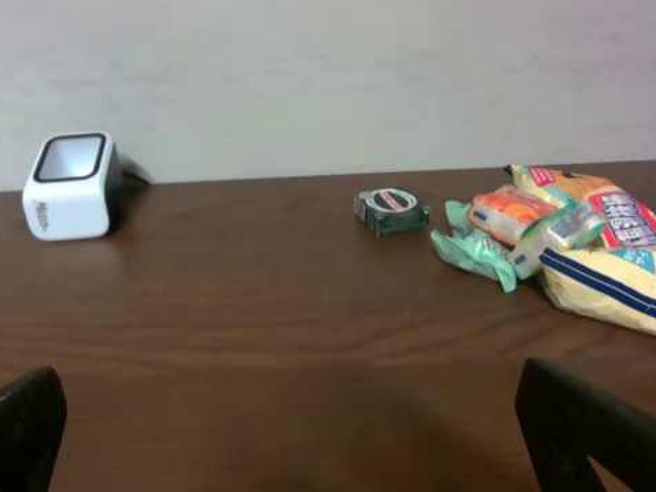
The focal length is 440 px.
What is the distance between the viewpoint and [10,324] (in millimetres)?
356

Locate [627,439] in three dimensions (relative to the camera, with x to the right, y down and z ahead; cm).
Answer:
(4.4, 2.9, 7.1)

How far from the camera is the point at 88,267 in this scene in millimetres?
433

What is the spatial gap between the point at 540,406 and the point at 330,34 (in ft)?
1.675

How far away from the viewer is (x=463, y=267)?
427 millimetres

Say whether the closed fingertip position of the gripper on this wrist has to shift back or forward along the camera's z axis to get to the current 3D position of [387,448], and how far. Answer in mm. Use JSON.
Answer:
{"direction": "forward", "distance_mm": 178}

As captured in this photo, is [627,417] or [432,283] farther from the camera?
[432,283]

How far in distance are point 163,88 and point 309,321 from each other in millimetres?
352

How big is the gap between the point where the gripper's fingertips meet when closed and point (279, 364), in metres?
0.241

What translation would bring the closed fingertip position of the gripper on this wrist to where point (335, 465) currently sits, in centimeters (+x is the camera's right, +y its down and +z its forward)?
(1.4, 9.4, 16.7)

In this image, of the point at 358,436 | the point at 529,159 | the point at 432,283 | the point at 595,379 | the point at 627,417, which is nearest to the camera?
the point at 627,417

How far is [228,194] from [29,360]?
12.51 inches

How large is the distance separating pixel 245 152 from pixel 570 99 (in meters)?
0.434

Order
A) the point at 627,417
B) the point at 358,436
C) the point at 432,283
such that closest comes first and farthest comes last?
the point at 627,417 → the point at 358,436 → the point at 432,283

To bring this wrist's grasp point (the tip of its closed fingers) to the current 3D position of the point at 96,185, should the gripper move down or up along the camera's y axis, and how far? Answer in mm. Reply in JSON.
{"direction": "up", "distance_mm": 99}

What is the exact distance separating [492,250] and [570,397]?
0.352 m

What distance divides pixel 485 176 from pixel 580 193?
0.181m

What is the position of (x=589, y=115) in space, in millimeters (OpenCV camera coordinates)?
(350, -176, 630)

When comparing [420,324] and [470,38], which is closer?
[420,324]

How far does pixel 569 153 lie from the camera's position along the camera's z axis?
0.656 metres

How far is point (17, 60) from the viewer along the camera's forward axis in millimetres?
488

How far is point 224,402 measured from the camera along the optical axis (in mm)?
296

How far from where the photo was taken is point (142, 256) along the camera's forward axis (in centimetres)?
45.1

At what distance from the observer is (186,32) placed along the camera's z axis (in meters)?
0.492

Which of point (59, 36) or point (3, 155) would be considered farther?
point (3, 155)

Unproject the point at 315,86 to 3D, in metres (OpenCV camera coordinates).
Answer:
(-0.017, -0.197, 0.548)

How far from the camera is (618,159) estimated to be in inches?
26.40
